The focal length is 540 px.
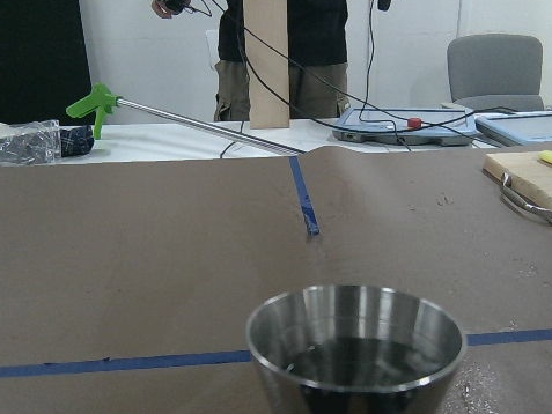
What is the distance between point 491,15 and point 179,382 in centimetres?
262.7

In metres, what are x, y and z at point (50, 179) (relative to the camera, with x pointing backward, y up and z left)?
(-0.619, 0.030, 0.252)

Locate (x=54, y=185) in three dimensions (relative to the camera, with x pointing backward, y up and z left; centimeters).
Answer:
(-59.6, 2.3, 23.8)

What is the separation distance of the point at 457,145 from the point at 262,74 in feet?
1.500

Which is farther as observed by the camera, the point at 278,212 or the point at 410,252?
the point at 278,212

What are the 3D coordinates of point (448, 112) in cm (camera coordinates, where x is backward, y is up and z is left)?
(-122.8, 21.7, -39.7)

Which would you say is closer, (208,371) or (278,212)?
(208,371)

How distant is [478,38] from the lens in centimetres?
217.2

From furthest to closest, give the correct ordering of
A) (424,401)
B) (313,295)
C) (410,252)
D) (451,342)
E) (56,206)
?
1. (56,206)
2. (410,252)
3. (313,295)
4. (451,342)
5. (424,401)

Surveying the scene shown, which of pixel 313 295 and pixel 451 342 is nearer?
pixel 451 342

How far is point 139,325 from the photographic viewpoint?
34.0 cm

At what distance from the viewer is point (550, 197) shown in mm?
473

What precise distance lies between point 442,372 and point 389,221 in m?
0.315

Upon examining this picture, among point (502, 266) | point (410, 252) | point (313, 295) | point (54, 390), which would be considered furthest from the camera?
point (410, 252)

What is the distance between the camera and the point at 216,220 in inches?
19.37

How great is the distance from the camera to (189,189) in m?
0.574

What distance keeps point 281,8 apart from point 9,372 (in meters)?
1.037

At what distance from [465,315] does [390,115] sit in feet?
3.061

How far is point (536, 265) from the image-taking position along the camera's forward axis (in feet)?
1.279

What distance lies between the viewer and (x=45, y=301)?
1.222 ft

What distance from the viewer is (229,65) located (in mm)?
1556

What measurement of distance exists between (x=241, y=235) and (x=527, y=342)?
0.792 feet

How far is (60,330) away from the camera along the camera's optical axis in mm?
339
